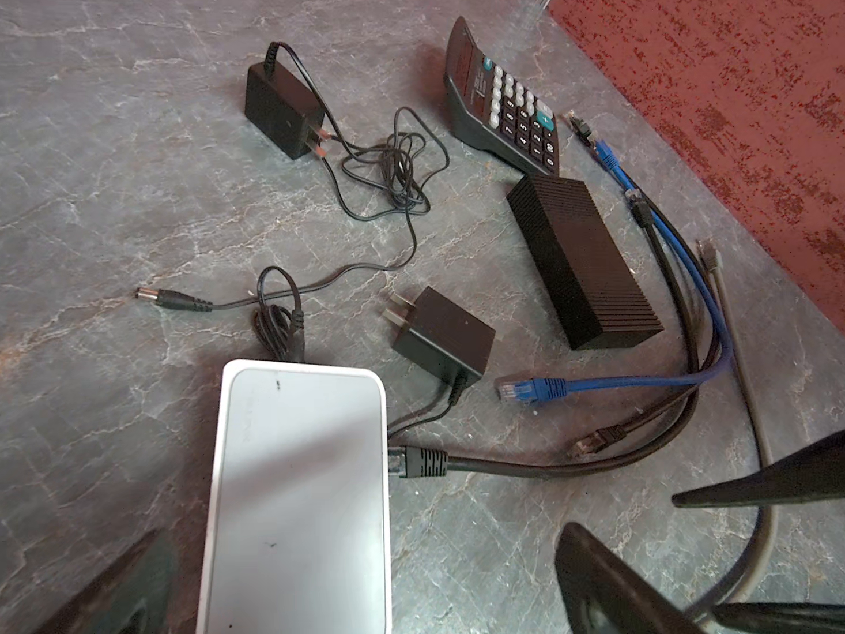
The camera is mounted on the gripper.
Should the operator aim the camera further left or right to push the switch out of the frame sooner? Right
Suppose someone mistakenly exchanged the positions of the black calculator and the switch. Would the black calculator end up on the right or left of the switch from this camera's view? Left
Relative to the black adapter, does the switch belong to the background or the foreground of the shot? The foreground
